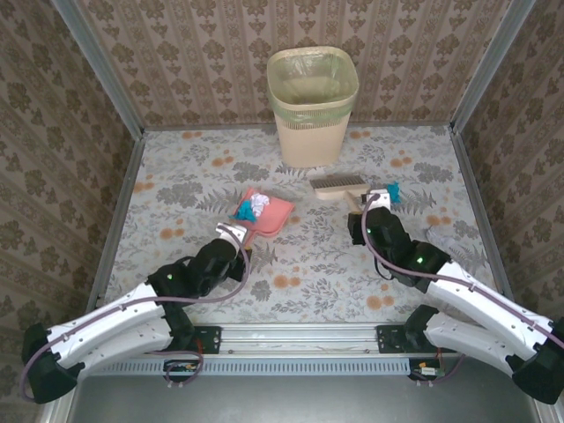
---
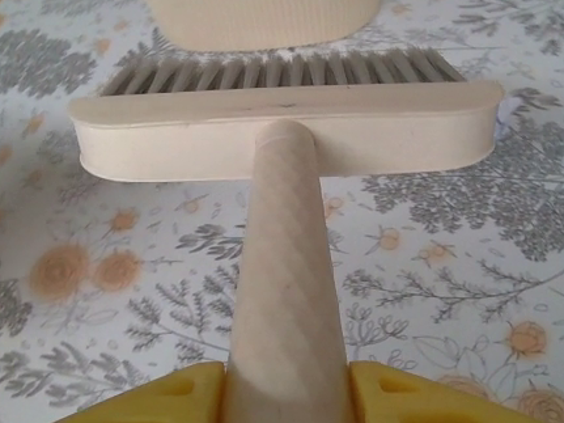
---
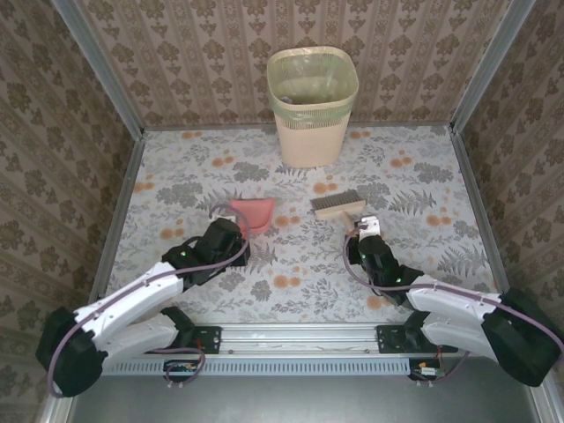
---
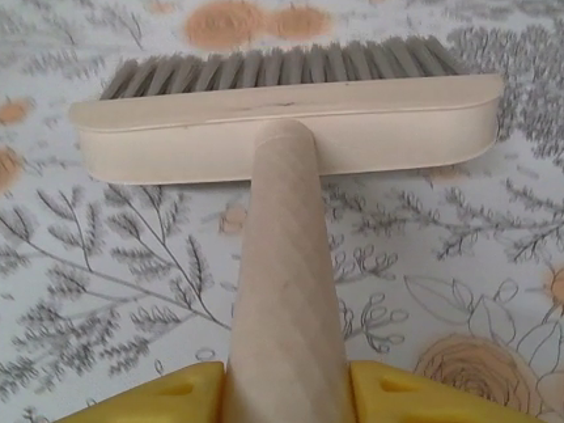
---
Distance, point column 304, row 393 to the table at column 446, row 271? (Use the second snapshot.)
The Euclidean distance from point column 304, row 393 to the table at column 446, row 271 measures 9.6 inches.

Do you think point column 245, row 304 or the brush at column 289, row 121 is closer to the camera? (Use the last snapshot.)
Between point column 245, row 304 and the brush at column 289, row 121, the one that comes first in depth is point column 245, row 304.

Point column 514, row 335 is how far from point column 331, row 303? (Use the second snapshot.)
The 3D distance between point column 331, row 303 and point column 514, row 335 comes to 8.6 inches.

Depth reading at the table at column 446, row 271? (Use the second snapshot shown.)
The z-distance from the camera to the table at column 446, row 271 is 12.0 inches.

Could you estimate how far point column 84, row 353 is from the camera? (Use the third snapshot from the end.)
The camera is separated from point column 84, row 353 by 12.2 inches.

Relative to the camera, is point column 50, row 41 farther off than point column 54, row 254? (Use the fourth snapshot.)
yes

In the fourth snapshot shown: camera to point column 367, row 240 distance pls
From where the picture was taken, point column 367, row 240 is about 7.8 inches away.

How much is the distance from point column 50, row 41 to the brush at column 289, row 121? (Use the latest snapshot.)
In the real scene, point column 50, row 41 and the brush at column 289, row 121 are separated by 7.5 inches, point to point.

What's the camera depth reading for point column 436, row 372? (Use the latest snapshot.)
Point column 436, row 372 has a depth from the camera of 6.7 inches.

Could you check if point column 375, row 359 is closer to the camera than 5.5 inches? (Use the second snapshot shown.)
no

